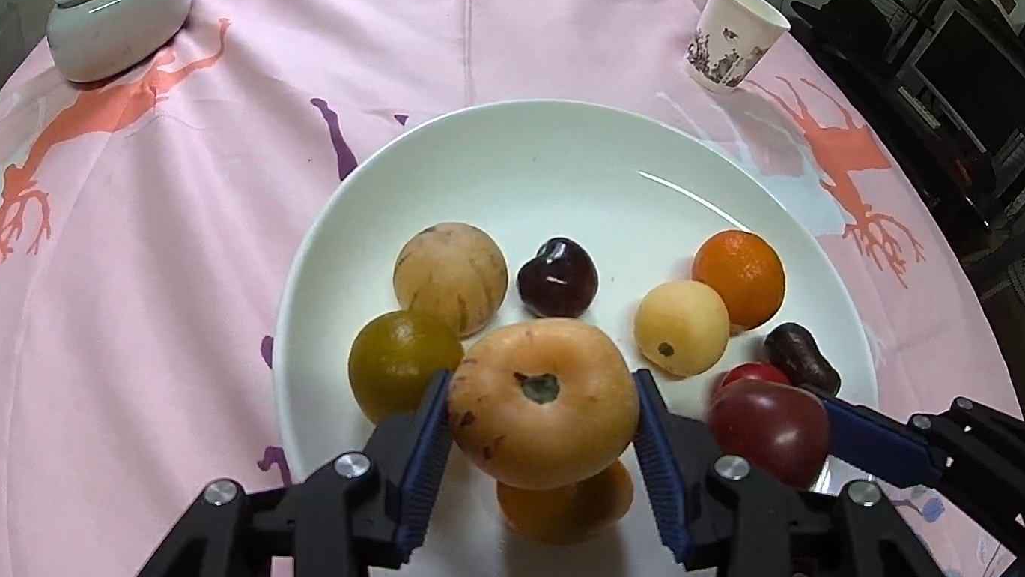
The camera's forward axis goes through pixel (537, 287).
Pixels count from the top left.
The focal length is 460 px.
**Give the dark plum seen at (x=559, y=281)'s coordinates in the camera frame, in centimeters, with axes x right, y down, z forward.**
0.7, 0.7, 17.3

